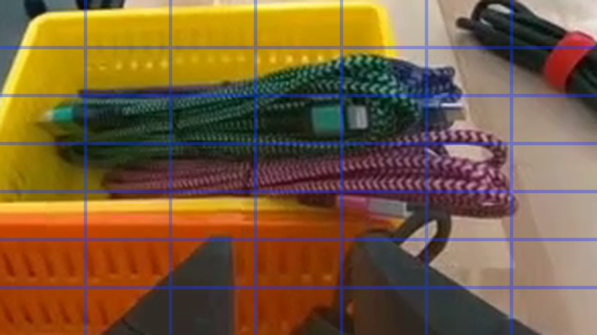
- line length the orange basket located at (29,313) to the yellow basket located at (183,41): 0.129m.
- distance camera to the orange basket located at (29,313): 0.223m.
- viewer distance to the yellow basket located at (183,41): 0.282m.
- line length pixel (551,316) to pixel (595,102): 0.121m.
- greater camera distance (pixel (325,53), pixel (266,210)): Pixel (325,53).
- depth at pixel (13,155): 0.233m.
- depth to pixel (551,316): 0.264m.
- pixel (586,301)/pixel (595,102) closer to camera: Pixel (586,301).
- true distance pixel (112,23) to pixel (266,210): 0.126m.
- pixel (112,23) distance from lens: 0.274m.
